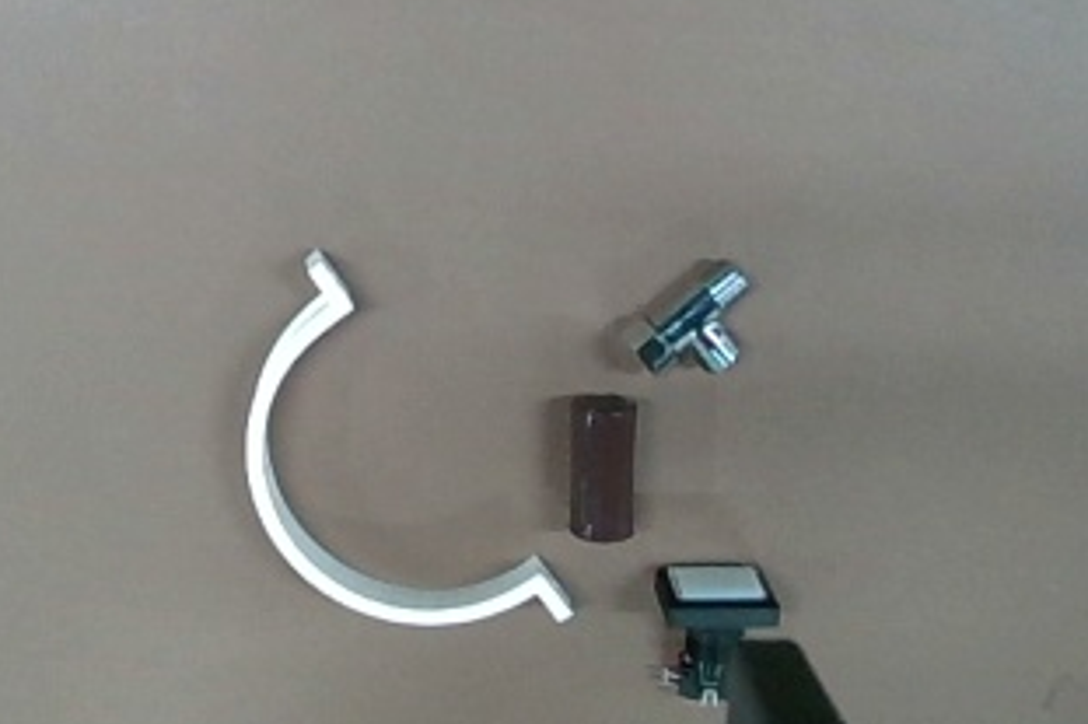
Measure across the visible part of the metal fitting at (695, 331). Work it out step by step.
True size ~ 5.6 cm
Edge pixels: (649, 368), (748, 290)
Apparent size = sqrt((748 - 649)**2 + (368 - 290)**2) = 126 px
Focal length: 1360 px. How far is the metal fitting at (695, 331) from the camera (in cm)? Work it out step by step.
Depth = focal length * true size / apparent size = 1360 * 5.6 / 126 = 60.4 cm
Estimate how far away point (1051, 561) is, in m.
0.64
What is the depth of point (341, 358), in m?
0.61
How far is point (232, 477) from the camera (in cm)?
62.0
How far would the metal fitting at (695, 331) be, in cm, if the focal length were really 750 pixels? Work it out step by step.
Depth = focal length * true size / apparent size = 750 * 5.6 / 126 = 33.3 cm
